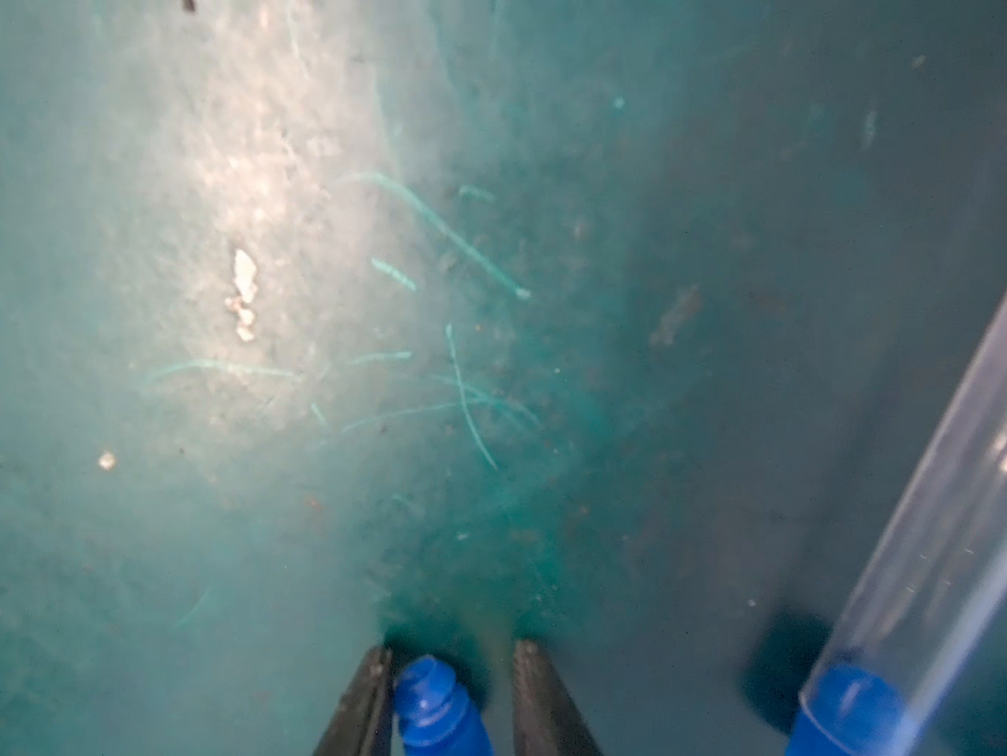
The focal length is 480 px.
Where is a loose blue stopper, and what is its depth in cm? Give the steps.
Position in the image: (442, 739)
Opposite edges: (403, 745), (482, 719)
Size in the image = sqrt((482 - 403)^2 + (745 - 719)^2) = 83 px
Real size ≈ 1.5 cm
Depth = focal length * real size / size in the image = 480 * 1.5 / 83 = 8.7 cm
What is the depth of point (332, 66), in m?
0.074
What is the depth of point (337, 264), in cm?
8.0
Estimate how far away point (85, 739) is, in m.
0.107
